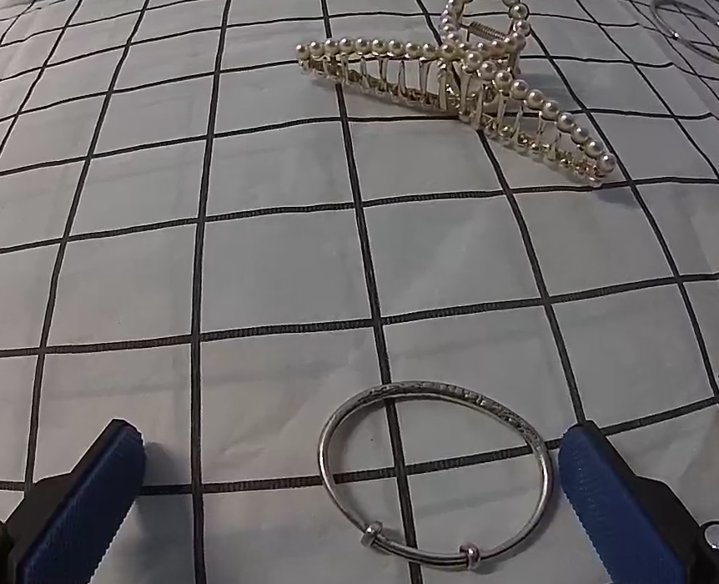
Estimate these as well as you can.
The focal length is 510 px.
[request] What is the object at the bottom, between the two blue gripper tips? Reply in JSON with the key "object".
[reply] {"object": "silver bangle"}
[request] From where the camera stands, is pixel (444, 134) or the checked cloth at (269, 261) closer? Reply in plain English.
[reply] Between pixel (444, 134) and the checked cloth at (269, 261), the one that comes first in depth is the checked cloth at (269, 261).
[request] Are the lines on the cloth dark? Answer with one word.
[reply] Yes
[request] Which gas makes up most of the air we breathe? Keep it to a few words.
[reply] Nitrogen
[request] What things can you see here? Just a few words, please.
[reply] hair clip, bangle, checked cloth, gripper jaws, part of another ring-shaped item
